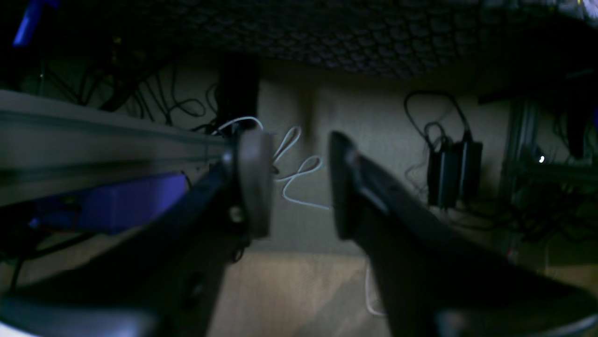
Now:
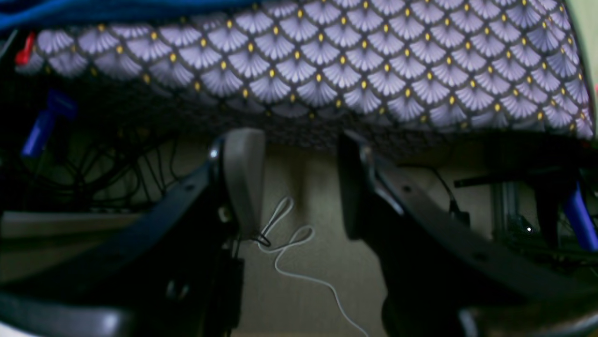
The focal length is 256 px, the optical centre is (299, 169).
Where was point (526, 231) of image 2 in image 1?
[538, 162]
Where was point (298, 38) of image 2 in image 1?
out of view
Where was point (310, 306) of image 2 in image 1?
[317, 230]
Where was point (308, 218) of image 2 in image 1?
[315, 148]
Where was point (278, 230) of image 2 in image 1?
[286, 160]
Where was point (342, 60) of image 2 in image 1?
out of view
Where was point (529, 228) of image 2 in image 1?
[542, 157]
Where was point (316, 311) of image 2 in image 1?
[323, 233]
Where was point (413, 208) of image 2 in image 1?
on the gripper
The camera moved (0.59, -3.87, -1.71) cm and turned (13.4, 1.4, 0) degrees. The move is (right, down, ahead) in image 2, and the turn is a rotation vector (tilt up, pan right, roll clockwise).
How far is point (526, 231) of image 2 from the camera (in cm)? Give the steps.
Same point in image 1: (538, 162)
Lens distortion: small
With the camera's turn undone = (538, 162) rotated by (-13.4, -1.4, 0) degrees = (531, 222)
Parallax in y = 222 − 231 = -9 px, too small to triangulate
Estimated depth ≈ 87.6 cm
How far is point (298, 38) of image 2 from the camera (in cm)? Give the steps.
Same point in image 1: out of view, so can't triangulate
Estimated depth ≈ 21.9 cm
